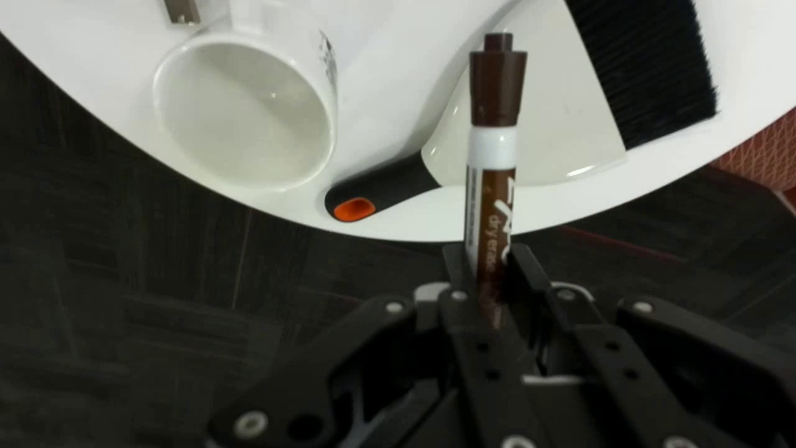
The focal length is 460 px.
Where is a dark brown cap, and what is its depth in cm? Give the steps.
Pixel: (495, 63)
Opposite edges: (498, 33), (498, 126)
Size in pixels = 126 - 33 = 93 px
Actual size ≈ 3.0 cm
Depth = focal length * actual size / size in pixels = 460 * 3.0 / 93 = 14.8 cm
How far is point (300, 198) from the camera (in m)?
0.387
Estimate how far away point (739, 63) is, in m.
0.307
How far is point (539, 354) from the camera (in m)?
0.135
